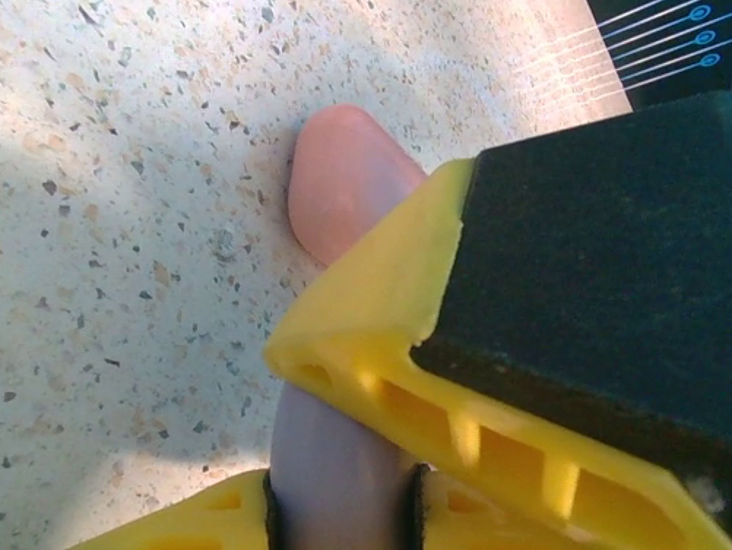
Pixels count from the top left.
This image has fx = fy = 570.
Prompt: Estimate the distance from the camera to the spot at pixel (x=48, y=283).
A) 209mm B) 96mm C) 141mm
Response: B

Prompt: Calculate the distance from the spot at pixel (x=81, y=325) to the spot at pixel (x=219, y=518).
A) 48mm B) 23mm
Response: A

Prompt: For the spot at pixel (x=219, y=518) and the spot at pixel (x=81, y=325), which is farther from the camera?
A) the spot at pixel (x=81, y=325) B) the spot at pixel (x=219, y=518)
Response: A

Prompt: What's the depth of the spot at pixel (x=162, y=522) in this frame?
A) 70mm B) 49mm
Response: A

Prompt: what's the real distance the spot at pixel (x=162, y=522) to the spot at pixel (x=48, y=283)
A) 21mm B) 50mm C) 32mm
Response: B

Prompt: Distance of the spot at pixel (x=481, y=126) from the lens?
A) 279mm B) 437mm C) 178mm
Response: A

